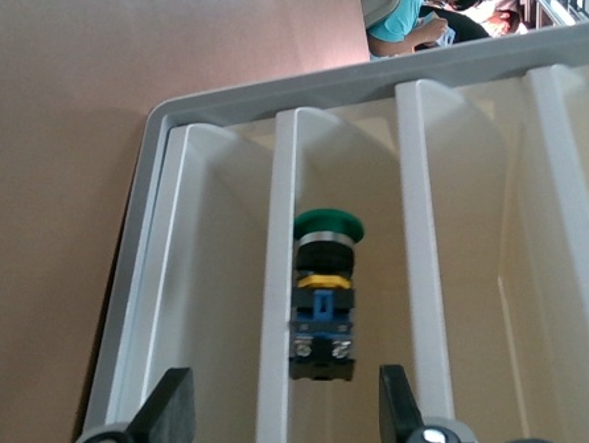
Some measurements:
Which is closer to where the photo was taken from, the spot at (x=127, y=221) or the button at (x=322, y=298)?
button at (x=322, y=298)
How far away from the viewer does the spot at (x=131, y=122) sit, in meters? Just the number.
0.287
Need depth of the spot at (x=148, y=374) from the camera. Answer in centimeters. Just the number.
24.0
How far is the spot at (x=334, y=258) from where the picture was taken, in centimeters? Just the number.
24.1
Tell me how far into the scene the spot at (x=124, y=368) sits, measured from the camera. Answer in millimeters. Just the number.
240
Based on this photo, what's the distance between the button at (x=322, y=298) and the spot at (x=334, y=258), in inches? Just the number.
0.8
